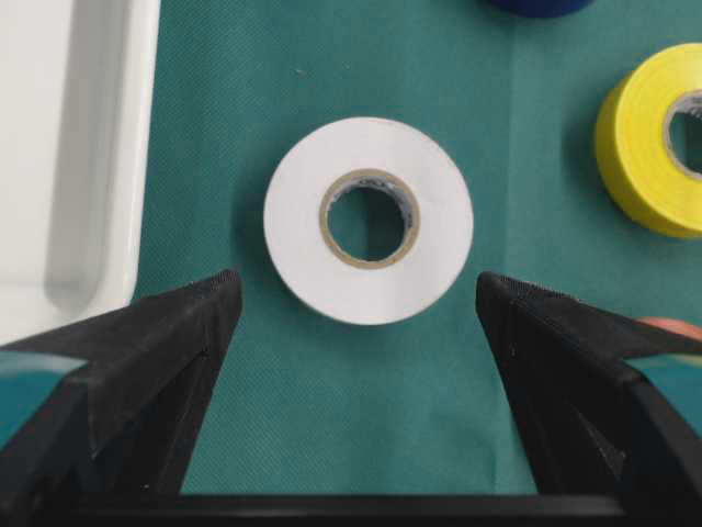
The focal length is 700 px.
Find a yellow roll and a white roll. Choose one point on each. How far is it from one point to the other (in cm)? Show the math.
Yellow roll: pixel (636, 154), depth ≈ 26.5 cm
White roll: pixel (444, 235), depth ≈ 25.5 cm
Difference across the image ≈ 8.1 cm
Depth difference = 26.5 - 25.5 = 1.0 cm
Distance = √(difference across the image² + depth difference²) = √(8.1² + 1.0²) = 8.2 cm
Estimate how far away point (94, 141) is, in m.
0.262
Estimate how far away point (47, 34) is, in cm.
26.5
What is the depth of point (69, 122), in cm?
26.1
